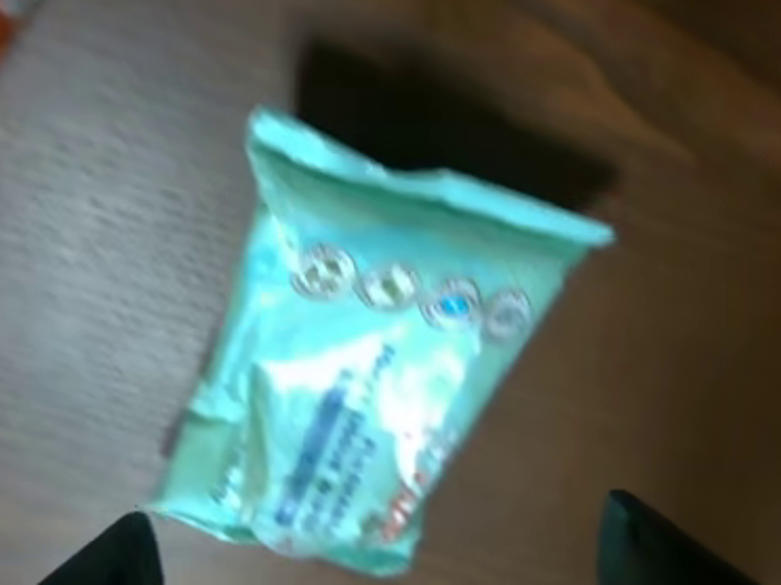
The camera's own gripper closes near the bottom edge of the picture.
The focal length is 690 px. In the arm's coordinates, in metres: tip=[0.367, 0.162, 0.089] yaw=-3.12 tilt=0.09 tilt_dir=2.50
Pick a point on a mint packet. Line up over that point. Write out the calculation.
Mint packet: pixel (371, 365)
Where the gripper would land: (345, 323)
Error right in the picture ≈ 0.007 m
Error up in the picture ≈ -0.011 m
Picture right, in the arm's axes = (cos(yaw), sin(yaw)) = (cos(-3.12), sin(-3.12)) = (-1.000, -0.022)
Picture up, in the arm's axes = (-sin(yaw), cos(yaw)) = (0.022, -1.000)
Move = error right × picture right + error up × picture up = 0.007 × (-1.000, -0.022) + (-0.011) × (0.022, -1.000) = (-0.007, 0.011) m
Goal = tip + move = (0.367, 0.162) + (-0.007, 0.011) = (0.360, 0.173) m
Length of the move = √((-0.007)² + 0.011²) = 0.013 m
Lined up to begin with (within 0.02 m)? 0.013 < 0.02, so yes
